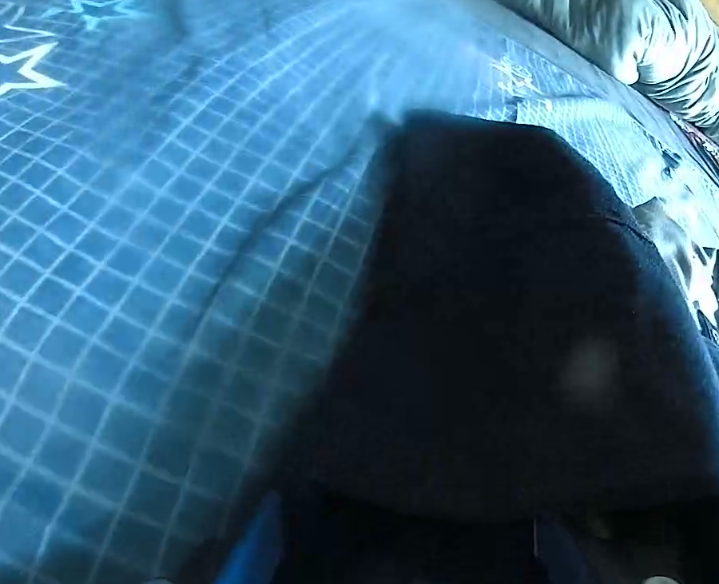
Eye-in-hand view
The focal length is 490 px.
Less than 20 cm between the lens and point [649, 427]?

Yes.

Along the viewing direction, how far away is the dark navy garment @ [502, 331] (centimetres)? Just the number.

13.4

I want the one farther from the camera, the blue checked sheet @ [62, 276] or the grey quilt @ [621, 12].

grey quilt

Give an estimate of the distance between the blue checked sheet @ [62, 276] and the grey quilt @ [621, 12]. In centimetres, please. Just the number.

114.7

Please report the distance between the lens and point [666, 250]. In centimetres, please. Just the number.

32.6

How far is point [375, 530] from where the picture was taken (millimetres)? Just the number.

118

